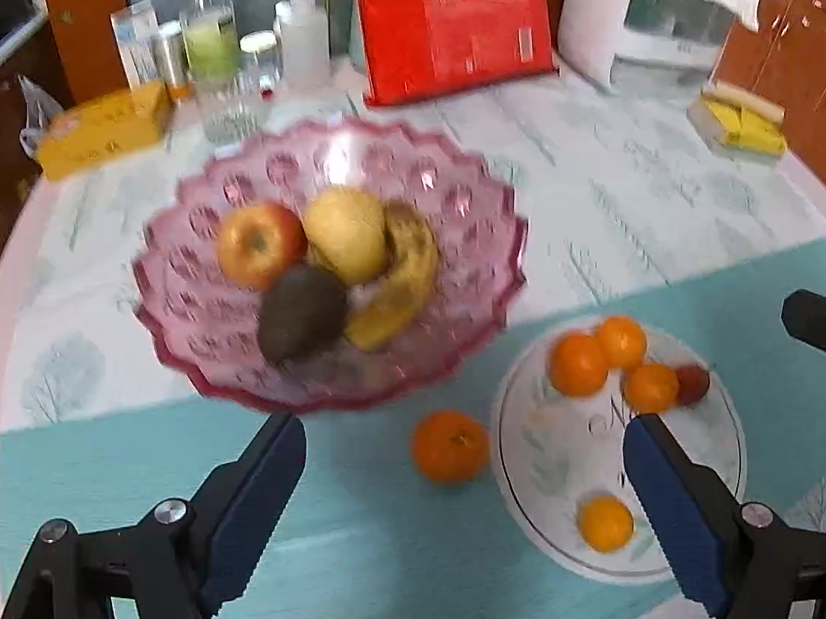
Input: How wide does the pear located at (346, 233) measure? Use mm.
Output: Somewhere near 56 mm.
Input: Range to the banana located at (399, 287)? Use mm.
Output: Approximately 307 mm.
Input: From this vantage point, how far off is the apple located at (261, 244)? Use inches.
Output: Maybe 11.7 in.
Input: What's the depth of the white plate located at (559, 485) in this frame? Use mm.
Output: That's 275 mm.
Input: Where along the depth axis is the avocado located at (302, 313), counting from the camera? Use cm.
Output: Depth: 26.7 cm.
